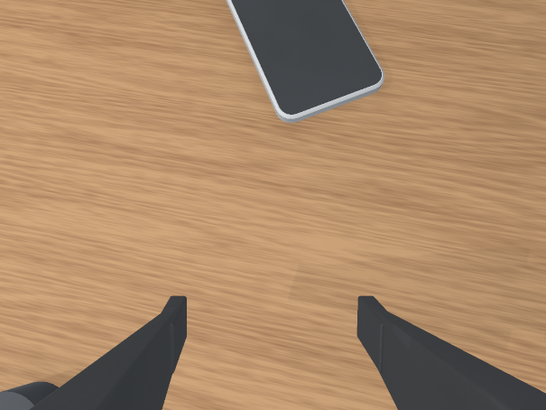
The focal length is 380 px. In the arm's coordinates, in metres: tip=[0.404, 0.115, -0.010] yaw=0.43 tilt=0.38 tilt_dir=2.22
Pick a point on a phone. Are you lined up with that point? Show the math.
Phone: pixel (302, 42)
Going straight down, the gripper lands at: (274, 314)
Offset right in the image: about 0.019 m
Offset up in the image: about 0.161 m
Image right, in the arm's axes = (cos(yaw), sin(yaw)) = (cos(0.43), sin(0.43)) = (0.909, 0.417)
Image up, in the arm's axes = (-sin(yaw), cos(yaw)) = (-0.417, 0.909)
Move = offset right * image right + offset up * image up = 0.019 * (0.909, 0.417) + 0.161 * (-0.417, 0.909) = (-0.050, 0.154) m
New position = tip + move = (0.404, 0.115) + (-0.050, 0.154) = (0.354, 0.269) m
Distance to move = sqrt((-0.050)^2 + 0.154^2) = 0.162 m
Lined up (within 0.02 m)? 0.162 >= 0.02, so no
